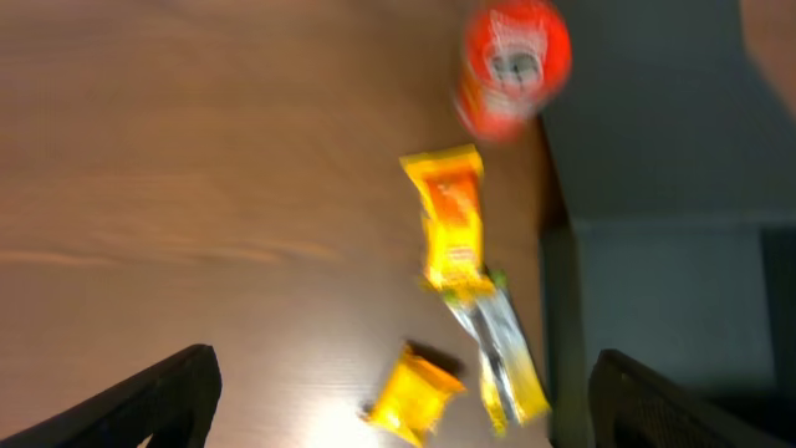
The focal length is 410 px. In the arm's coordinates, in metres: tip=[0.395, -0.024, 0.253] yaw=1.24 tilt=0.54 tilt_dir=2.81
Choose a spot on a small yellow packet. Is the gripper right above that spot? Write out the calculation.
Small yellow packet: pixel (421, 387)
Where the gripper would land: (399, 286)
Gap right in the image ~ 0.018 m
Gap up in the image ~ -0.080 m
Image right, in the arm's axes = (cos(yaw), sin(yaw)) = (cos(1.24), sin(1.24)) = (0.325, 0.946)
Image up, in the arm's axes = (-sin(yaw), cos(yaw)) = (-0.946, 0.325)
Move = gap right * image right + gap up * image up = 0.018 * (0.325, 0.946) + (-0.080) * (-0.946, 0.325) = (0.082, -0.009) m
Target = tip + move = (0.395, -0.024) + (0.082, -0.009) = (0.477, -0.033) m
Distance to move = sqrt(0.082**2 + (-0.009)**2) = 0.082 m
Lined up (within 0.02 m)? 0.082 >= 0.02, so no
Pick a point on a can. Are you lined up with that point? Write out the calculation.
Can: pixel (518, 50)
Where the gripper would land: (399, 286)
Gap right in the image ~ 0.077 m
Gap up in the image ~ 0.166 m
Image right, in the arm's axes = (cos(yaw), sin(yaw)) = (cos(1.24), sin(1.24)) = (0.325, 0.946)
Image up, in the arm's axes = (-sin(yaw), cos(yaw)) = (-0.946, 0.325)
Move = gap right * image right + gap up * image up = 0.077 * (0.325, 0.946) + 0.166 * (-0.946, 0.325) = (-0.132, 0.127) m
Target = tip + move = (0.395, -0.024) + (-0.132, 0.127) = (0.263, 0.103) m
Distance to move = sqrt((-0.132)**2 + 0.127**2) = 0.183 m
Lined up (within 0.02 m)? 0.183 >= 0.02, so no
